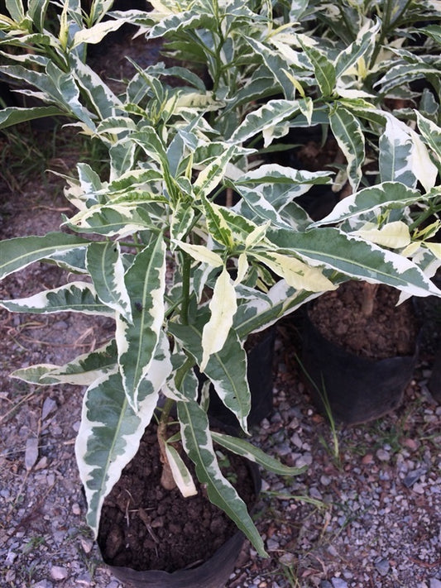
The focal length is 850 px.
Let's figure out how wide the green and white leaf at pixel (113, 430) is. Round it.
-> 5 centimetres
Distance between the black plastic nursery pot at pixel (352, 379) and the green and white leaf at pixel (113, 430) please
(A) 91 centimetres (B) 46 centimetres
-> B
